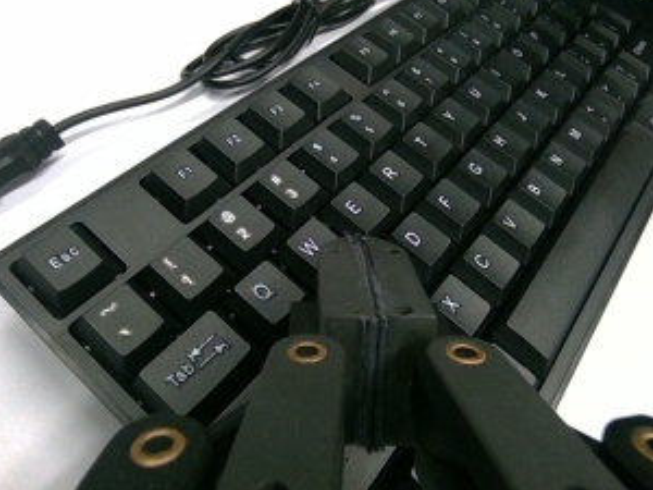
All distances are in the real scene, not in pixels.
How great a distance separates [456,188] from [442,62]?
62 mm

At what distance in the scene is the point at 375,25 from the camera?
0.617 feet

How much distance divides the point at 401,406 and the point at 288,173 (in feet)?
0.257

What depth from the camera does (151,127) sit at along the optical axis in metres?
0.165

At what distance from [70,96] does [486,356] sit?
16.4 cm

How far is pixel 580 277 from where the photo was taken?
0.469 ft

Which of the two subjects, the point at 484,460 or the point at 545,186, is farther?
the point at 545,186

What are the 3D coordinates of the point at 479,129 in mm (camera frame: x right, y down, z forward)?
(54, -41, 170)

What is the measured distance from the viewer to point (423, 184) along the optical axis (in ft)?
0.487

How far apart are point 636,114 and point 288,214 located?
0.154 metres

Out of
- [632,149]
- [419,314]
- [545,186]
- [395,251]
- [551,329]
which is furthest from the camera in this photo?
[632,149]

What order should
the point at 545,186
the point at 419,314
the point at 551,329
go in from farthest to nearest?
the point at 545,186
the point at 551,329
the point at 419,314

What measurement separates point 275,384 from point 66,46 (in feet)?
0.580

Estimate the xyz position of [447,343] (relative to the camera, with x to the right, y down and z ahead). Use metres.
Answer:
(0.019, 0.015, 0.074)

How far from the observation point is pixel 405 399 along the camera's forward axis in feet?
0.264

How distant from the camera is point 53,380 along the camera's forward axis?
115 mm

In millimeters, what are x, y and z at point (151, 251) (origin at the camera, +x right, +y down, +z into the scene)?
(-45, 2, 120)

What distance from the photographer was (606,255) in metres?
0.151

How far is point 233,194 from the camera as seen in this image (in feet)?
0.434

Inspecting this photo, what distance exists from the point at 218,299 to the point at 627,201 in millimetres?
143

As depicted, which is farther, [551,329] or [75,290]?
[551,329]

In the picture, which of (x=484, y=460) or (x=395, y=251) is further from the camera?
(x=395, y=251)

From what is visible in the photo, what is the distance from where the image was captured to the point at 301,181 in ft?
0.448
